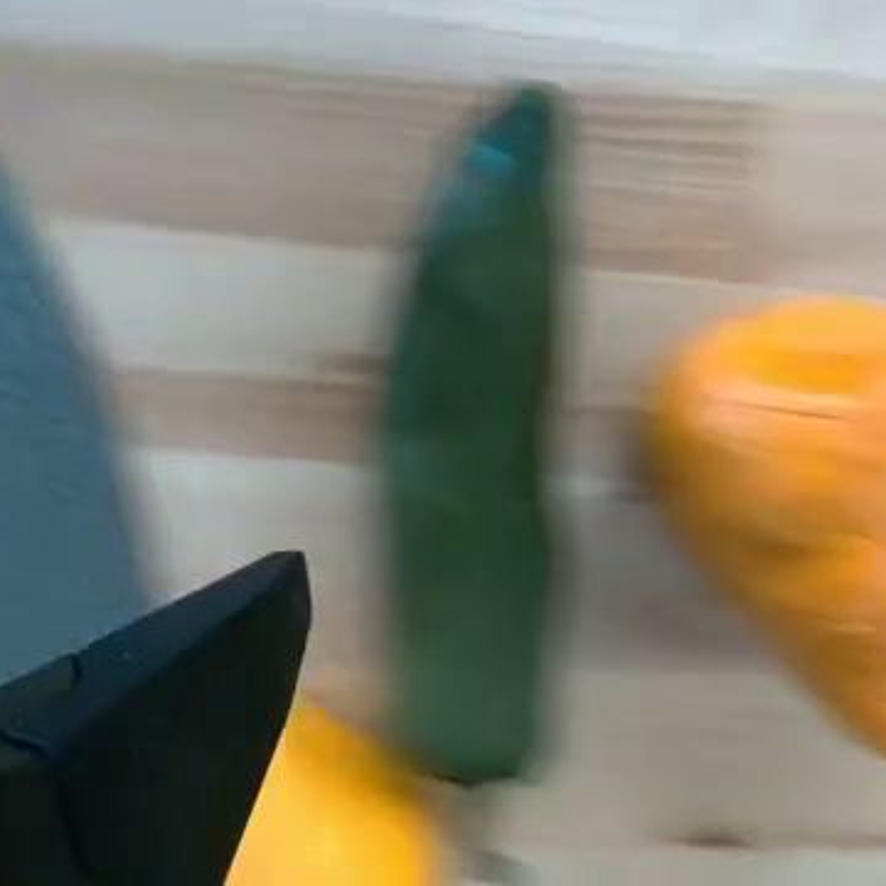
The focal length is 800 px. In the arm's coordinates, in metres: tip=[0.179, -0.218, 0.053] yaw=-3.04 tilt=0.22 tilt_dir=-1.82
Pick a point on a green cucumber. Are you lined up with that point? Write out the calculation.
Green cucumber: at (471, 422)
Spot straight below the gripper: (562, 485)
Offset right in the image ≈ -0.019 m
Offset up in the image ≈ 0.017 m
Image right, in the arm's axes = (cos(yaw), sin(yaw)) = (cos(-3.04), sin(-3.04)) = (-0.995, -0.101)
Image up, in the arm's axes = (-sin(yaw), cos(yaw)) = (0.101, -0.995)
Move = offset right × image right + offset up × image up = -0.019 × (-0.995, -0.101) + 0.017 × (0.101, -0.995) = (0.021, -0.015) m
Goal = tip + move = (0.179, -0.218) + (0.021, -0.015) = (0.200, -0.233) m
Distance to move = √(0.021² + (-0.015)²) = 0.026 m
Lined up (within 0.02 m)? 0.026 ≥ 0.02, so no
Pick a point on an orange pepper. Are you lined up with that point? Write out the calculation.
Orange pepper: at (842, 515)
Spot straight below the gripper: (562, 485)
Offset right in the image ≈ 0.041 m
Offset up in the image ≈ 0.004 m
Image right, in the arm's axes = (cos(yaw), sin(yaw)) = (cos(-3.04), sin(-3.04)) = (-0.995, -0.101)
Image up, in the arm's axes = (-sin(yaw), cos(yaw)) = (0.101, -0.995)
Move = offset right × image right + offset up × image up = 0.041 × (-0.995, -0.101) + 0.004 × (0.101, -0.995) = (-0.040, -0.008) m
Goal = tip + move = (0.179, -0.218) + (-0.040, -0.008) = (0.139, -0.226) m
Distance to move = √((-0.040)² + (-0.008)²) = 0.041 m
Lined up (within 0.02 m)? 0.041 ≥ 0.02, so no
